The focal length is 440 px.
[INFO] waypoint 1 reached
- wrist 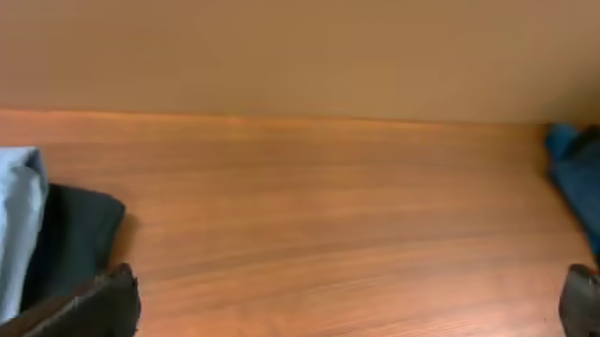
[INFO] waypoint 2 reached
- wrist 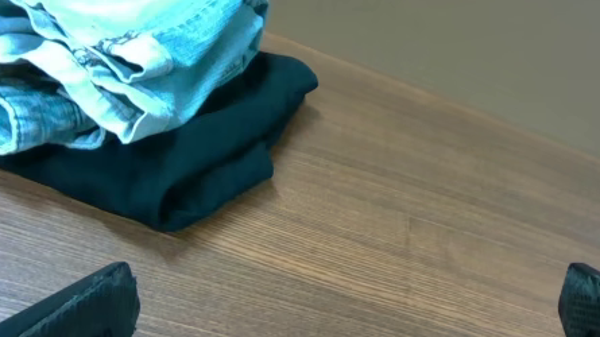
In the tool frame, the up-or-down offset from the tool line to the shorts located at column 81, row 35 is 0.005 metres up.
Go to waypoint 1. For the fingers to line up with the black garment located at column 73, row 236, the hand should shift 0.279 metres to the left.
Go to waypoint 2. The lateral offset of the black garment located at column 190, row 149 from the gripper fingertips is 0.109 metres to the left.
